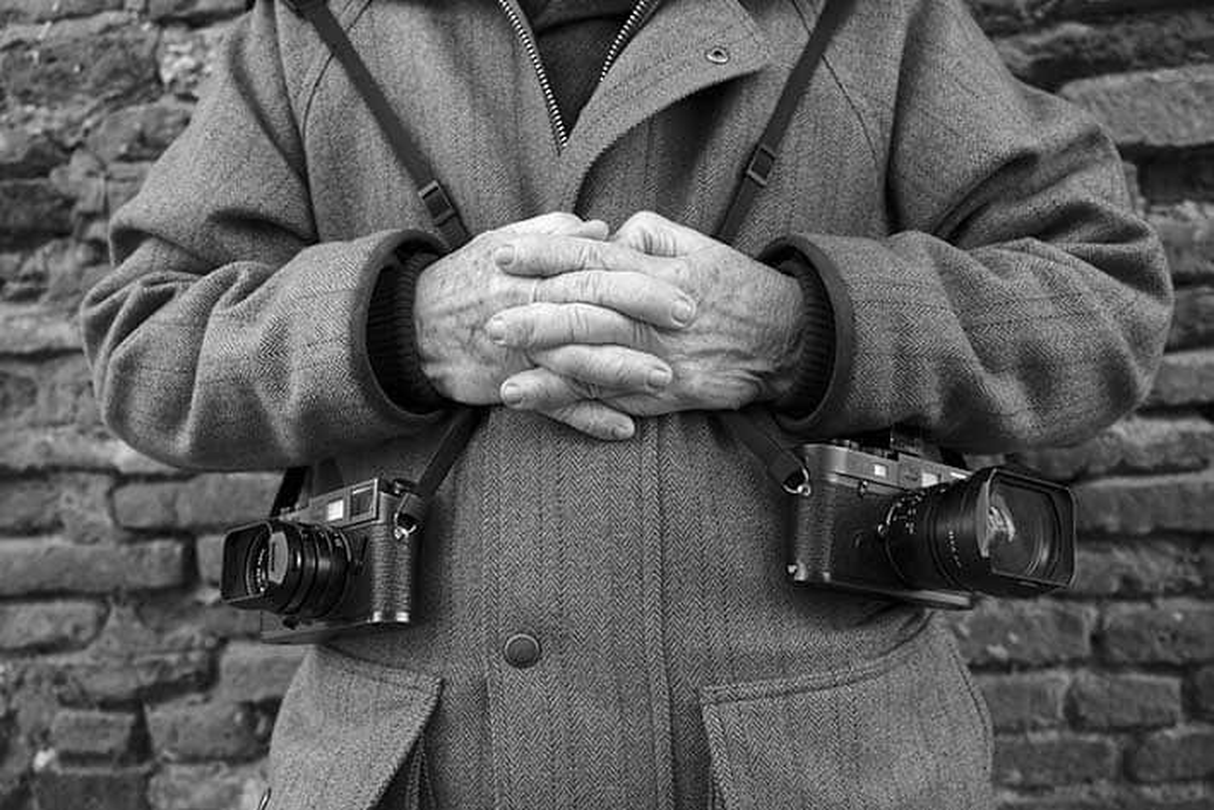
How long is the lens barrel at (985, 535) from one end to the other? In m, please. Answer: 0.100
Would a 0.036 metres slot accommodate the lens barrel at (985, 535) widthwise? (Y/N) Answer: N.
